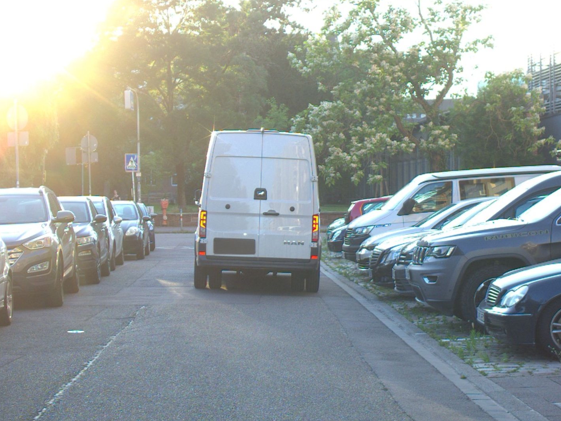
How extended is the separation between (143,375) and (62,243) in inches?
292

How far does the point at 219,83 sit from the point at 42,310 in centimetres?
6072

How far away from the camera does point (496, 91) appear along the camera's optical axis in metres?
61.7

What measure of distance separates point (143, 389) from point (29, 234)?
8350mm

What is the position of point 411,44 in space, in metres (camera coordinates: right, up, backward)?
(5.51, 6.94, -56.93)

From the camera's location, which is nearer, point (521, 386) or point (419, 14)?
point (521, 386)

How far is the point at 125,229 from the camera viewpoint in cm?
2863

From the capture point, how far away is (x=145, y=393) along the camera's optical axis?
10172 millimetres

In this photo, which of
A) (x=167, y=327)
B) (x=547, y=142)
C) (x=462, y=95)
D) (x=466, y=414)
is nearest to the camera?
(x=466, y=414)

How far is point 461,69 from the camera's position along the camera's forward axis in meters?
61.0

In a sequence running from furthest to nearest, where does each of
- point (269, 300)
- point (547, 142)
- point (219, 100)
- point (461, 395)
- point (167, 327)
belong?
1. point (219, 100)
2. point (547, 142)
3. point (269, 300)
4. point (167, 327)
5. point (461, 395)

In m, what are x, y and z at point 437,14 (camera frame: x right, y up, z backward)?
(6.98, 8.65, -60.18)

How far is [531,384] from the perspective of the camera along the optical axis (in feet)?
37.5

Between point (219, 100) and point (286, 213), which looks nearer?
point (286, 213)

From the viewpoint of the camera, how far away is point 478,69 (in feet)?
208

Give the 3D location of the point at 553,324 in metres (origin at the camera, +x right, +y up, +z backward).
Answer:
(2.52, -1.05, -12.53)

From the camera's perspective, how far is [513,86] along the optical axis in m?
60.7

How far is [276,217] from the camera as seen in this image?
68.2ft

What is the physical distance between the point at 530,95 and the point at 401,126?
1137cm

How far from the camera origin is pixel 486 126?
69.7 m

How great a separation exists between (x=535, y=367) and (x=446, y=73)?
160ft

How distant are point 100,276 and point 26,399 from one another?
13.6m

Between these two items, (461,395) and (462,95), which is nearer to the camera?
(461,395)
